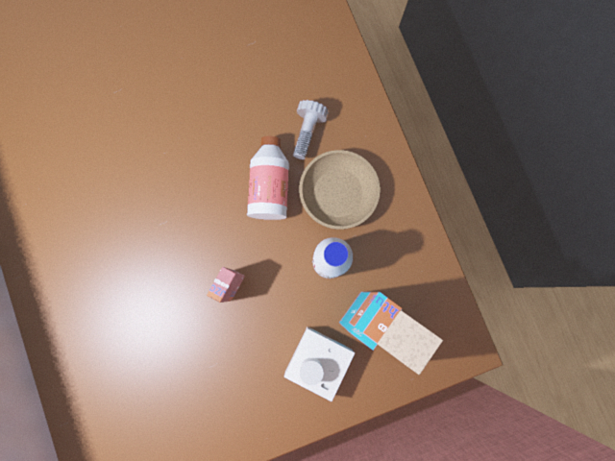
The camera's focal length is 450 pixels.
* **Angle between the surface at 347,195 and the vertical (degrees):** 90
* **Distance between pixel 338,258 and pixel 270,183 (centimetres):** 17
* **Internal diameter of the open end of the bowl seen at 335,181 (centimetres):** 11
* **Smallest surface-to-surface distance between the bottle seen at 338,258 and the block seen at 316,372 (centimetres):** 8
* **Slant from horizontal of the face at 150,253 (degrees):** 0
